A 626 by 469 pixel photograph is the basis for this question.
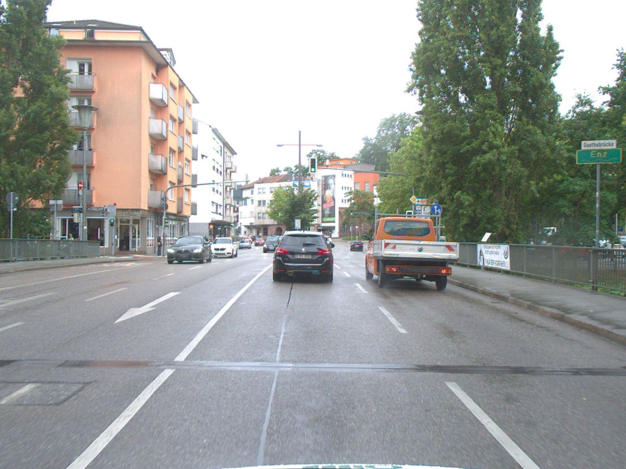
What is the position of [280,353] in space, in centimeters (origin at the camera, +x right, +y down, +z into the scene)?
(-40, 137, 768)

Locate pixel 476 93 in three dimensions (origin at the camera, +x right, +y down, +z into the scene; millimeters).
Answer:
(9522, -7822, 36562)

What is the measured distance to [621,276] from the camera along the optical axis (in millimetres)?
13943

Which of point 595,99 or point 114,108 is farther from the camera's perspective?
point 114,108

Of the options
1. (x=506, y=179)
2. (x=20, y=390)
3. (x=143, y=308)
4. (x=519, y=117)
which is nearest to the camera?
(x=20, y=390)

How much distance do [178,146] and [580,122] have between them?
36271mm

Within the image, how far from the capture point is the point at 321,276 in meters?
19.6

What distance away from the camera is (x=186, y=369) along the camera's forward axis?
6.89 m

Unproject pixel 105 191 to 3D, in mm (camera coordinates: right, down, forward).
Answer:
(-16561, -3257, 50656)

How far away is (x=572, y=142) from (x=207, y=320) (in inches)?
1332

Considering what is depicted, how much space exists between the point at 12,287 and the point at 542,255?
47.9 feet

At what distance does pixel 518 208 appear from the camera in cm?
4033

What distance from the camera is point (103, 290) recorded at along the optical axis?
14683mm

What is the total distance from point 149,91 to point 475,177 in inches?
1142

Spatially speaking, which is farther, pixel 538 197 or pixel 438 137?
pixel 538 197

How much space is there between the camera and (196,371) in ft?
22.4

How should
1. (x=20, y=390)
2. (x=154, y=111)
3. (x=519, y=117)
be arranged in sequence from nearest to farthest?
(x=20, y=390), (x=519, y=117), (x=154, y=111)

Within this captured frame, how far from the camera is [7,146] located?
38.6 meters

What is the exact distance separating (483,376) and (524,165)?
106ft

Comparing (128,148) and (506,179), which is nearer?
(506,179)

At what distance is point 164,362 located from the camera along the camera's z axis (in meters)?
7.08

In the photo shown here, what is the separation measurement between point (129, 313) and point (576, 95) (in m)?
36.6

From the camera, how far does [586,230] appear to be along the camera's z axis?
1486 inches
